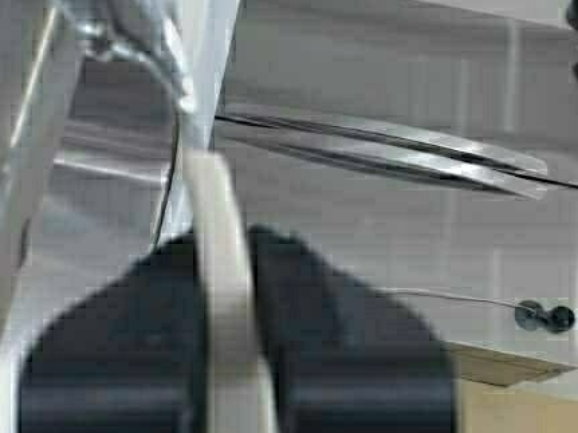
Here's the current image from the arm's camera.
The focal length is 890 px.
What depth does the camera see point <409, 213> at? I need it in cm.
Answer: 161.0 cm
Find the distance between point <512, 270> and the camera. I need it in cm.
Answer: 154.3 cm
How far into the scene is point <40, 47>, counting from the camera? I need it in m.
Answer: 0.333 m
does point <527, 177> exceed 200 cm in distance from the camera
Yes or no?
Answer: No
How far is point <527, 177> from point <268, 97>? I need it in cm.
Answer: 51.5 cm
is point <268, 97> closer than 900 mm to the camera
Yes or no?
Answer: No
